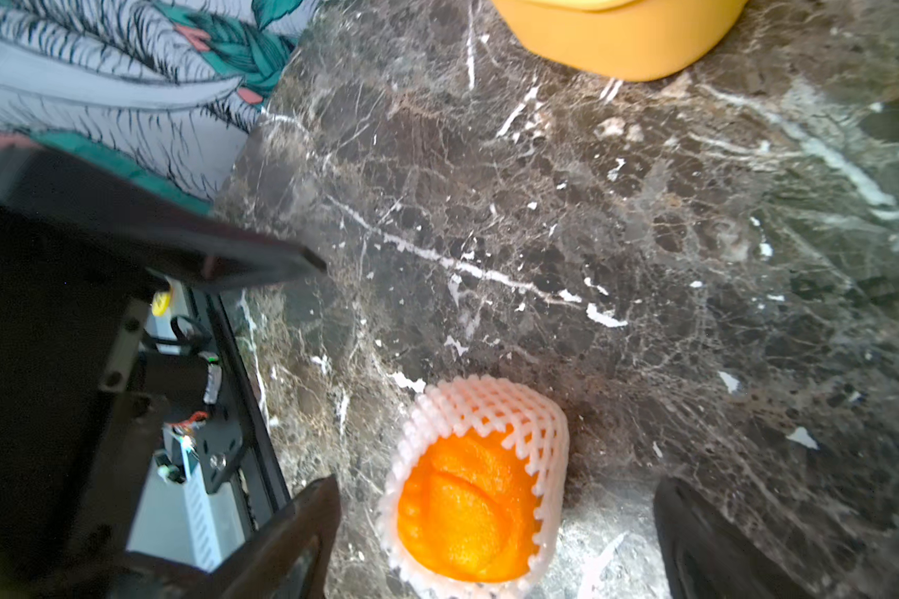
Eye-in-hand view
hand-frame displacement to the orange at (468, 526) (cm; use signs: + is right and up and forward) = (-1, -4, 1)
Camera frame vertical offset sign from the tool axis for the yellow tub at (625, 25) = up
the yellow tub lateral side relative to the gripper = right
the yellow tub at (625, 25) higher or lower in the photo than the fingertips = higher
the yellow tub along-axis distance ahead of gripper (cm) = 13
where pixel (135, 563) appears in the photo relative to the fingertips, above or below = below
